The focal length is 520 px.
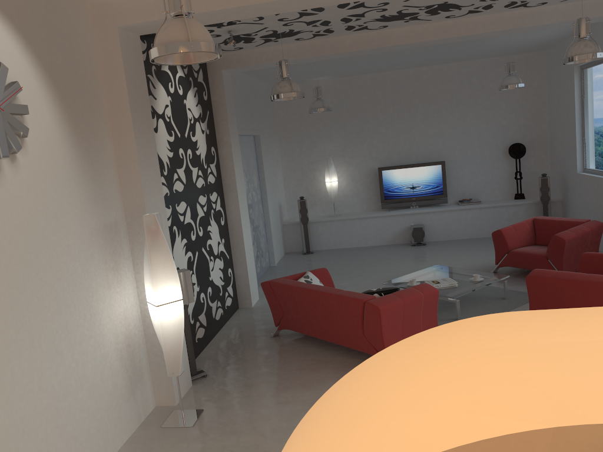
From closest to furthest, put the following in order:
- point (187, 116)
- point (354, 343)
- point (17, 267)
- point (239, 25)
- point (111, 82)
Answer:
1. point (17, 267)
2. point (111, 82)
3. point (354, 343)
4. point (239, 25)
5. point (187, 116)

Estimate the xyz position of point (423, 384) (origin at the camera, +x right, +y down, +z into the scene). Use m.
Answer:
(0.24, 0.31, 1.03)

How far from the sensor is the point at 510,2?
19.1ft

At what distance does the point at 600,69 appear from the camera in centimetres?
810

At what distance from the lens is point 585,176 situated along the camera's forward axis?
28.7 ft

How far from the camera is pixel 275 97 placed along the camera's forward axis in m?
5.56

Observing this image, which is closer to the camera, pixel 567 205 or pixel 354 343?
pixel 354 343

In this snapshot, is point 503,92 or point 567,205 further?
point 503,92

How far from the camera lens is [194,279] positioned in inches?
233

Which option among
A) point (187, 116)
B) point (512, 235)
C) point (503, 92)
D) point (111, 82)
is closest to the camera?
point (111, 82)

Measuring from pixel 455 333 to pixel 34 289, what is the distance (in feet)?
9.60

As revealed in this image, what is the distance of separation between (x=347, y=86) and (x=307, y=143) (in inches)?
57.5

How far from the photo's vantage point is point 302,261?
10.0 meters

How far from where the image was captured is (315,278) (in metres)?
6.08

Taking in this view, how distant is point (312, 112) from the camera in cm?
849

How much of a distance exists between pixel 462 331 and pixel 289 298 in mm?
4511

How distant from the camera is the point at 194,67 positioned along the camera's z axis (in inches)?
256

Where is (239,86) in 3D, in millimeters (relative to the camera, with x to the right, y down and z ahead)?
(-1012, -2268, 8504)

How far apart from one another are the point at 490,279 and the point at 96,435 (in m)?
4.77

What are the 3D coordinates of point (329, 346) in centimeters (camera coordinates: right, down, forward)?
(31, 131, 570)

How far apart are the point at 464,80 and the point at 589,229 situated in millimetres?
4682

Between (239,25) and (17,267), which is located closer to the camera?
(17,267)

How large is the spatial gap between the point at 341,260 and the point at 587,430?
29.6 ft
